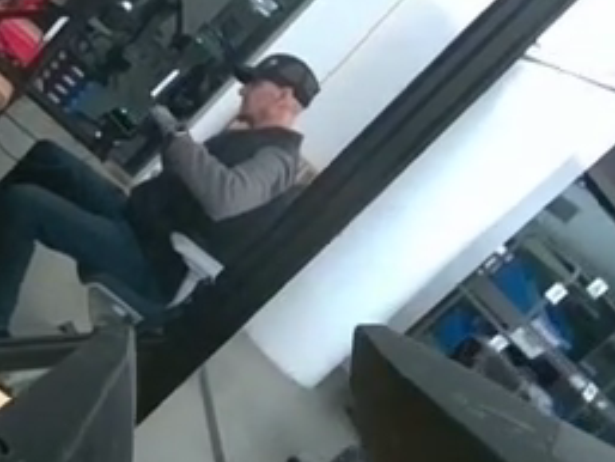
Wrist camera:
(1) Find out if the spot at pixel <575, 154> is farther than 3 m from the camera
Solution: Yes
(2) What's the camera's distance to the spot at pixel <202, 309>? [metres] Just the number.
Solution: 0.62
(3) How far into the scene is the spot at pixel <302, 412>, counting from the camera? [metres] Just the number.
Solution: 4.63
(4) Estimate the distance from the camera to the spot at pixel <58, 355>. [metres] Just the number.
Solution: 0.61
